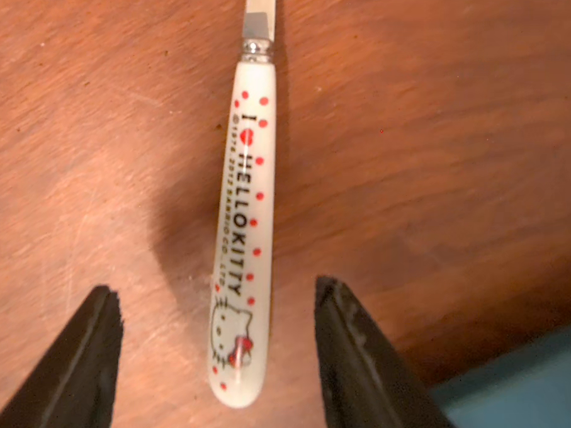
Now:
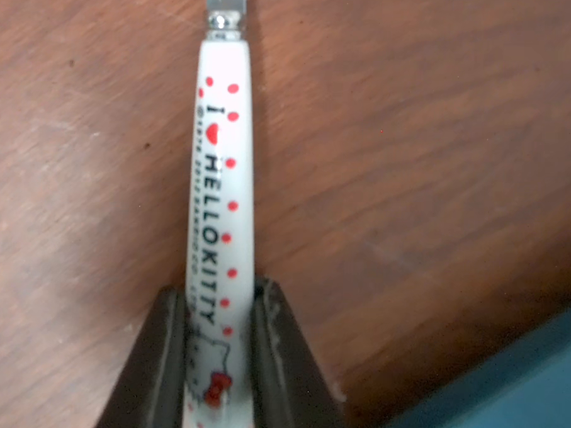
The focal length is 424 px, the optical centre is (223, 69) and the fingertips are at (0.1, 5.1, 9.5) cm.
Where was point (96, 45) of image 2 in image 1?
[186, 40]
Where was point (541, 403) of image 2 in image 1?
[553, 404]
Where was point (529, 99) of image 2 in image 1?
[557, 123]
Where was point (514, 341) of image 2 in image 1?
[529, 344]
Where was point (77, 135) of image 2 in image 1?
[164, 111]
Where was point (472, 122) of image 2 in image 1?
[503, 137]
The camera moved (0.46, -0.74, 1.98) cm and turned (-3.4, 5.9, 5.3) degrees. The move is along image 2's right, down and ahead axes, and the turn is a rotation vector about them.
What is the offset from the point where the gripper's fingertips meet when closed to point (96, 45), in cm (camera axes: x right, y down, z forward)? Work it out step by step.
Match in image 1: (186, 40)
Lens distortion: small
Without the rotation = (186, 40) rotated by (3.4, -5.9, -5.3) degrees = (137, 20)
Disparity in x = 137 - 96 = 41 px
Pixels from centre = 137 - 223 = -86 px
Depth = (focal length × move right - pixels from centre × move ahead) / disparity = (424 × 0.46 - (-86) × 1.98) / 41 = (195.04 - (-170.28)) / 41 = 365.32 / 41 = 8.9 cm
Right of the camera = (x - centre x) × depth / focal length = (96 - 223) × 8.9 / 424 = -2.7 cm
Down from the camera = (y - centre y) × depth / focal length = (45 - 69) × 8.9 / 424 = -0.5 cm
From the fingertips = (right, down, depth) - fingertips = (-2.7, -0.5, 8.9) - (0.1, 5.1, 9.5) = (-2.8, -5.6, -0.6) cm
Between the fingers? no
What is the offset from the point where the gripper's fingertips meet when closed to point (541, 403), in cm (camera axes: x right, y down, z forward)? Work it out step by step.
Match in image 1: (553, 404)
Lens distortion: small
Without the rotation = (553, 404) rotated by (3.4, -5.9, -5.3) degrees = (501, 317)
Disparity in y = 317 - 403 = -86 px
Pixels from centre = 317 - 69 = 248 px
Depth = (focal length × move down - pixels from centre × move ahead) / disparity = (424 × (-0.74) - 248 × 1.98) / (-86) = (-313.76 - 491.04) / (-86) = -804.8 / (-86) = 9.4 cm
Right of the camera ≈ 7.1 cm
Down from the camera ≈ 6.9 cm
From the fingertips = (right, down, depth) - fingertips = (7.1, 6.9, 9.4) - (0.1, 5.1, 9.5) = (7.0, 1.8, -0.1) cm
Between the fingers? no
